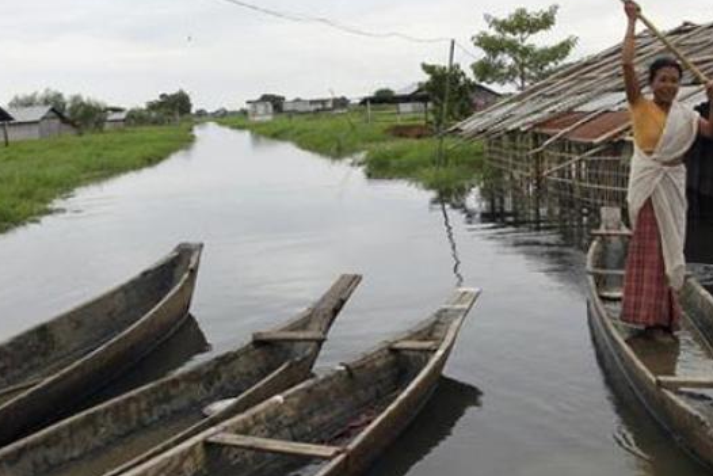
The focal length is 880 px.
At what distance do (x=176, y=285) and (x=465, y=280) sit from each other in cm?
405

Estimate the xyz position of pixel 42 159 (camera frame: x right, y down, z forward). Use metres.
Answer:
(-12.26, -3.07, 34.04)

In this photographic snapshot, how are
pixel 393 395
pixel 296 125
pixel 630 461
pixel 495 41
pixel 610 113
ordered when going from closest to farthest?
pixel 630 461 → pixel 393 395 → pixel 610 113 → pixel 495 41 → pixel 296 125

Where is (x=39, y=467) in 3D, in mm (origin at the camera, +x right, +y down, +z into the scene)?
(-1939, 1403, 5273)

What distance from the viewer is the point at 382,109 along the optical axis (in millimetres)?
69819

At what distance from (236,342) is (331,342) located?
1.01 meters

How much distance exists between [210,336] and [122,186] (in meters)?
19.8

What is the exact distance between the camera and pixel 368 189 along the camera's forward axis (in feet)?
73.9

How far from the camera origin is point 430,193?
21.0m

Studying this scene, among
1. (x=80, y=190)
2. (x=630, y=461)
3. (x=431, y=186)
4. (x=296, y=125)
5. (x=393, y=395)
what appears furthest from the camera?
(x=296, y=125)

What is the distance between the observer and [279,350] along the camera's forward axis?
23.3 feet

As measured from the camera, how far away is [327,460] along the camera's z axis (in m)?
4.87

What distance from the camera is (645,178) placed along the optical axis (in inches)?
245

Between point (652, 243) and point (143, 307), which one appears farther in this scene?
point (143, 307)

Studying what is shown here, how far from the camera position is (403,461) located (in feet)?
19.1

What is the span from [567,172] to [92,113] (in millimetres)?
59087

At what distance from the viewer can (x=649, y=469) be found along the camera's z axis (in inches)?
211

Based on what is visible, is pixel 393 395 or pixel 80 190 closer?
pixel 393 395

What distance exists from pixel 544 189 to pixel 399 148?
9.67 meters

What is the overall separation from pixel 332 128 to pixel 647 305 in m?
41.0

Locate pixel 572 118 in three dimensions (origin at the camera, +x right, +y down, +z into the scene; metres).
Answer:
(4.28, -2.36, 17.79)

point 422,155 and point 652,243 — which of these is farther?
point 422,155

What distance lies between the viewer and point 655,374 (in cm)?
603
